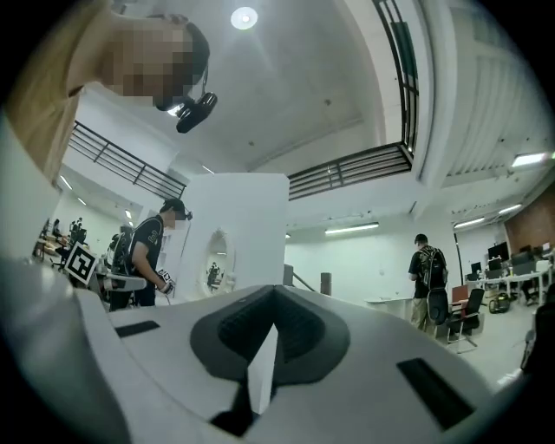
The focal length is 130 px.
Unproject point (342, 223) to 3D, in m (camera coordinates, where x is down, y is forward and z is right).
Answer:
(0.077, 3.275, 1.752)

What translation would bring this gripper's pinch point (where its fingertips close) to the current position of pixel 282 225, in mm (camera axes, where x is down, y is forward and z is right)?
(-10, 903, 53)

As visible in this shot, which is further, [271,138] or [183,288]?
[271,138]

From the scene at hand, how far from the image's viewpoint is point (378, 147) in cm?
230.8

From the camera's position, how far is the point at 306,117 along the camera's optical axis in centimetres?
403.0

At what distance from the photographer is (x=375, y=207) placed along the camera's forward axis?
247.9cm

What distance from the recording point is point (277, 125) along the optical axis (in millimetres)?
4475

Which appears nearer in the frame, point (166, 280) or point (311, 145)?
point (166, 280)

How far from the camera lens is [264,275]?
35.17 inches

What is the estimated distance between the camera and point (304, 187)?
336.7 centimetres

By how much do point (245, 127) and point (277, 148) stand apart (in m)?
1.69

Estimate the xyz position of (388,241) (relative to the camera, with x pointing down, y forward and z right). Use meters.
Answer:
(0.525, 2.647, 2.795)

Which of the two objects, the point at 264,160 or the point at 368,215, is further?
the point at 264,160

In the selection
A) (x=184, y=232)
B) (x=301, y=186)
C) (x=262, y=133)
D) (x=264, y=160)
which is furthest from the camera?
(x=264, y=160)

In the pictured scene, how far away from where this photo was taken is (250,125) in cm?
452.2

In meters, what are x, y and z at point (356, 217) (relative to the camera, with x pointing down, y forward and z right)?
(-0.079, 2.951, 1.996)

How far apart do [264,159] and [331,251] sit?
17.471 feet

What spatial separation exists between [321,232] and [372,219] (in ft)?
4.85

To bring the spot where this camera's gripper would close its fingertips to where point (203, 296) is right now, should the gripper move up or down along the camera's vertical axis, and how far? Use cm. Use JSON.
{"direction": "down", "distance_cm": 66.9}

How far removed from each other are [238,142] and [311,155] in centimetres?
334.8

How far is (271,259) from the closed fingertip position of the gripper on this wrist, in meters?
0.85

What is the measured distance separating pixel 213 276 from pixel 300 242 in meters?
3.18

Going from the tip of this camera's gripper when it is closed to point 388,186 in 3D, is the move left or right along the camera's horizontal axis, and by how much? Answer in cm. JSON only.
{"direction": "right", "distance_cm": 210.2}

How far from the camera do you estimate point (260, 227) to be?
1.09 meters

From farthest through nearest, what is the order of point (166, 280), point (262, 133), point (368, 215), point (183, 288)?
point (262, 133) > point (368, 215) > point (183, 288) > point (166, 280)

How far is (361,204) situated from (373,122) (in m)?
3.43

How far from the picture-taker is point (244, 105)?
373.9cm
